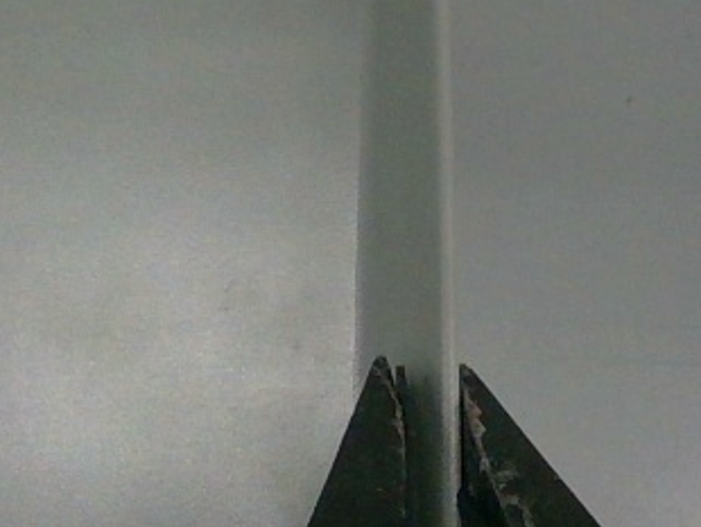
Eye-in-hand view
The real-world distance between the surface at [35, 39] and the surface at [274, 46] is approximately 3.3 centimetres.
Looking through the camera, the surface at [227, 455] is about 10.6 centimetres away.
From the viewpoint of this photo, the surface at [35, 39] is 12.3 centimetres away.
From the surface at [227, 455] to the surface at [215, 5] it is 6.3 centimetres.
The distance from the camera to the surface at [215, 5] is 12.8 centimetres.
